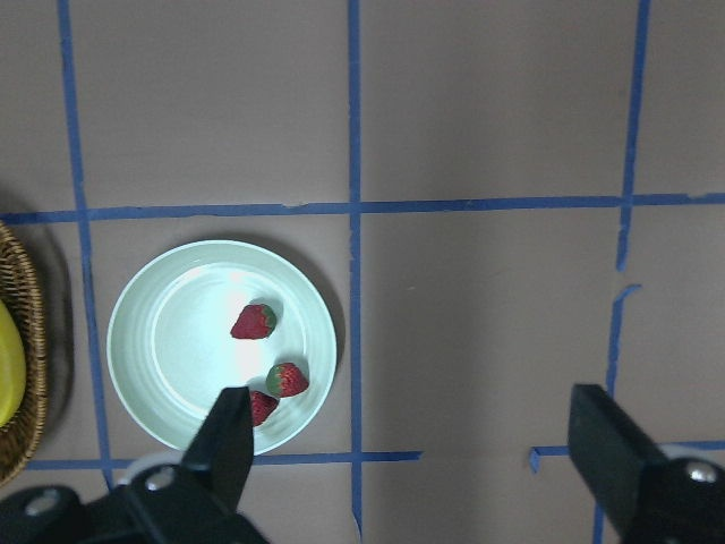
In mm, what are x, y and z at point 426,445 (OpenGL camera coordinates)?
(52, -167, -502)

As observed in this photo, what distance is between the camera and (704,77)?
0.445 m

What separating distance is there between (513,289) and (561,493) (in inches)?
8.33

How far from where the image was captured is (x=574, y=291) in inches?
18.79

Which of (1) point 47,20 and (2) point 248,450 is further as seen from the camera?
(1) point 47,20

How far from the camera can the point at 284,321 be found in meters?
0.472

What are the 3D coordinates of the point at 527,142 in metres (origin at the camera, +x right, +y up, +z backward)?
(0.133, 0.109, -0.452)

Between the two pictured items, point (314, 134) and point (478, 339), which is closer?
point (314, 134)

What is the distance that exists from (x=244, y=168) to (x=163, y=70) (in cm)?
10.1

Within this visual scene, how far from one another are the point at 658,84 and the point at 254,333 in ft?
1.315

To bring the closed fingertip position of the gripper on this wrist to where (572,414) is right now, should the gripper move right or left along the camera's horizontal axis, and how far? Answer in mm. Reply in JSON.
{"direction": "right", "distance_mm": 43}

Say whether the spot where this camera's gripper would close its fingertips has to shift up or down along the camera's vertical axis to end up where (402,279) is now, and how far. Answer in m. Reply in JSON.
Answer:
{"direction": "up", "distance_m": 0.030}

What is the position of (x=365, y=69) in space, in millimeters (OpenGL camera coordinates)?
(-5, 166, -439)

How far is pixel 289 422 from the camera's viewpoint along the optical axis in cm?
47.9

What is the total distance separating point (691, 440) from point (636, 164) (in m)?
0.271

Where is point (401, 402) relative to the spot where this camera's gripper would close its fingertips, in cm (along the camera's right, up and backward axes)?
(1.6, -8.5, -33.5)

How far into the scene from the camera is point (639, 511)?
92 millimetres

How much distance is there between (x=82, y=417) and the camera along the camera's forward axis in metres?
0.491

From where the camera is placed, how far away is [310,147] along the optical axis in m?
0.450

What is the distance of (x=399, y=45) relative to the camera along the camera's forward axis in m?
0.436

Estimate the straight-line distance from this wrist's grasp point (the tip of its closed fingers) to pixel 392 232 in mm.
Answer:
314

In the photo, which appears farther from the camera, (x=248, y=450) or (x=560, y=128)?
(x=560, y=128)

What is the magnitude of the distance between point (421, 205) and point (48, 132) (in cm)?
32.1

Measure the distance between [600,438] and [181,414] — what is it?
0.433 metres

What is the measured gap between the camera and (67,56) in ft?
1.422
